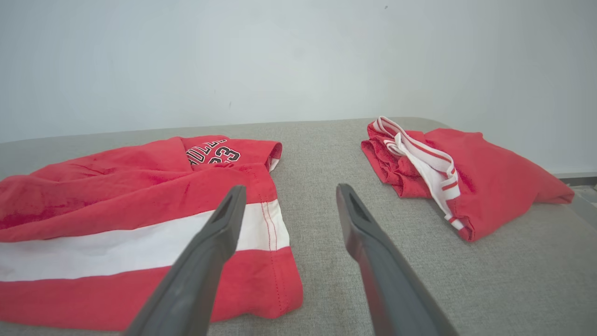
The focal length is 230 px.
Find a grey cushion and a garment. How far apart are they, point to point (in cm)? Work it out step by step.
Grey cushion: at (510, 283), depth ≈ 17.3 cm
Garment: at (440, 164), depth ≈ 24.7 cm
Difference across the image ≈ 10.1 cm
Depth difference = 24.7 - 17.3 = 7.4 cm
Distance = sqrt(difference across the image^2 + depth difference^2) = sqrt(10.1^2 + 7.4^2) = 12.5 cm
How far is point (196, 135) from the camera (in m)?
0.40
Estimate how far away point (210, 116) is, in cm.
62.0
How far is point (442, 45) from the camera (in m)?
0.54
